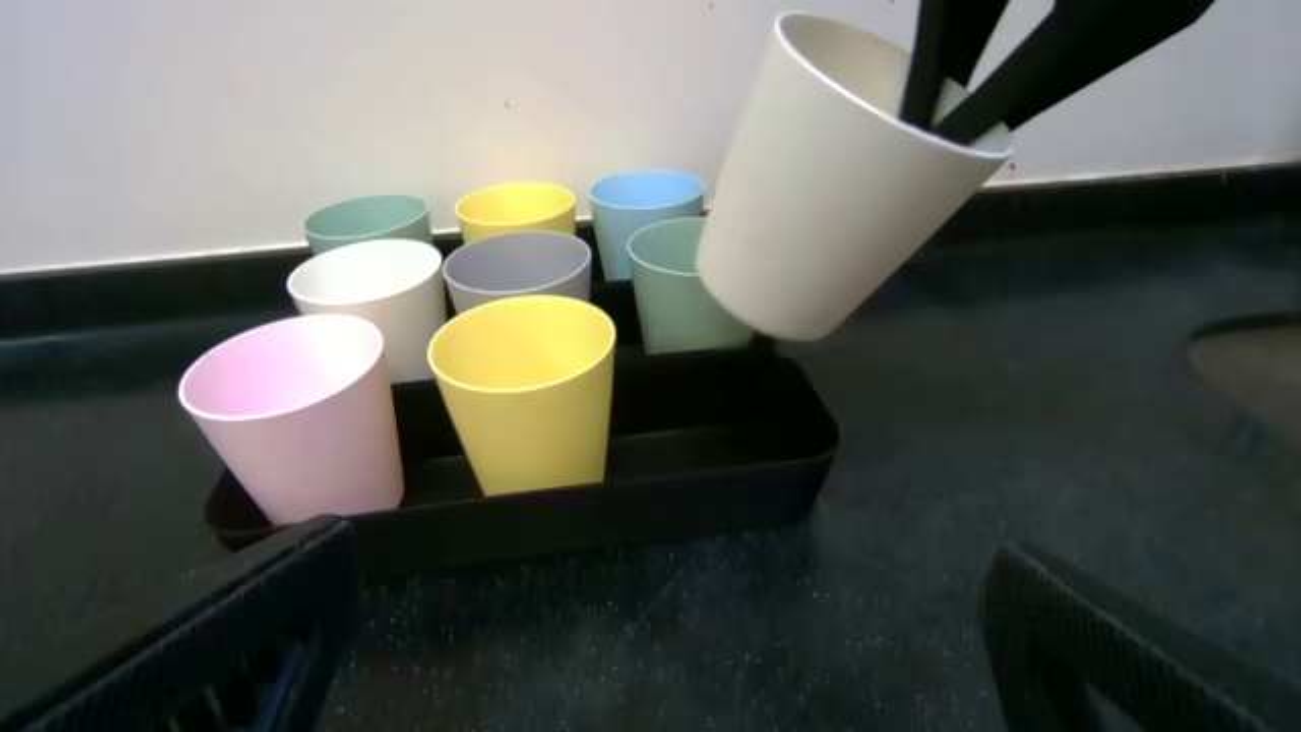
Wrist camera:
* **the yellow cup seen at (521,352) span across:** 2.5 inches
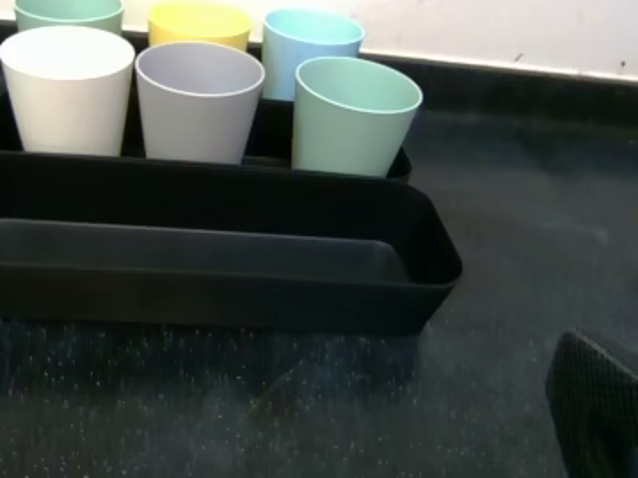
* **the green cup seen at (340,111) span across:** 2.6 inches
